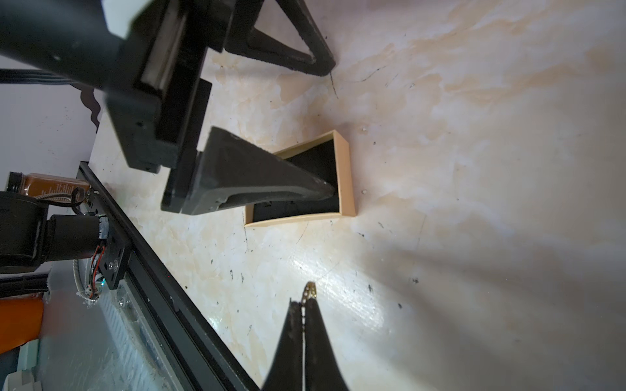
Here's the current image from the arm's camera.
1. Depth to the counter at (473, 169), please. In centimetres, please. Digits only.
11.3
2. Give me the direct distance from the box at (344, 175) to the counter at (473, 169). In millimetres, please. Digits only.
67
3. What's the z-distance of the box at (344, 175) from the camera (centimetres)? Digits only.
13.7
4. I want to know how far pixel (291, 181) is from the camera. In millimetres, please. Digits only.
102
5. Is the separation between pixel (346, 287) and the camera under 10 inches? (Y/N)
Y
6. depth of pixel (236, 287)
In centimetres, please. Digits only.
19.3
